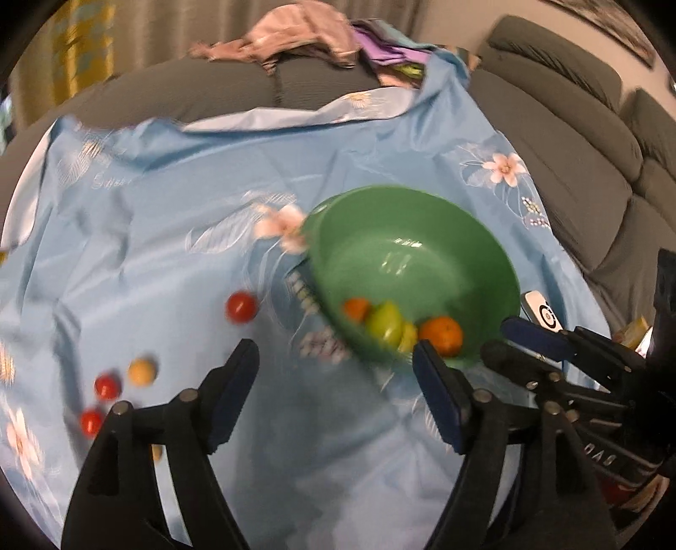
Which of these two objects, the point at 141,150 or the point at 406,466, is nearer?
the point at 406,466

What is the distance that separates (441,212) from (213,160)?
39.2 centimetres

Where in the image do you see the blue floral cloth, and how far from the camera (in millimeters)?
(168, 220), 285 millimeters

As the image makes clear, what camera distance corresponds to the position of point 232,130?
0.422 meters

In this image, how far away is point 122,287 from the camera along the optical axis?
20.8cm

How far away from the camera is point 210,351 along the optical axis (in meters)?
0.208

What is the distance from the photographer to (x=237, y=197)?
337 mm

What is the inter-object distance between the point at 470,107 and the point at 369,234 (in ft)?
1.898

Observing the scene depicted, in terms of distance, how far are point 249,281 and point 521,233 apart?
1.602 feet

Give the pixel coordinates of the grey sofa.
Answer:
(570, 140)

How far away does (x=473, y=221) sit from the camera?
0.267 metres

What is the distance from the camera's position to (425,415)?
0.648 ft

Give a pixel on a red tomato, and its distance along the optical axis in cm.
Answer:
(240, 307), 21.7 cm

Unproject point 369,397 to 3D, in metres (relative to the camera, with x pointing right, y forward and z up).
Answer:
(0.023, 0.179, -0.090)

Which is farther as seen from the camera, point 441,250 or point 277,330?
point 441,250

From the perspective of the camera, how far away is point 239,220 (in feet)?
0.896

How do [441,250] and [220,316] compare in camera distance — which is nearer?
[220,316]

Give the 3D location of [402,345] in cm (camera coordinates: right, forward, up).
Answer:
(5.4, 21.1, -5.8)

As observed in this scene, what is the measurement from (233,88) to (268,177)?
251 millimetres

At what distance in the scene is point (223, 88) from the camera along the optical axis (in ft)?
1.247
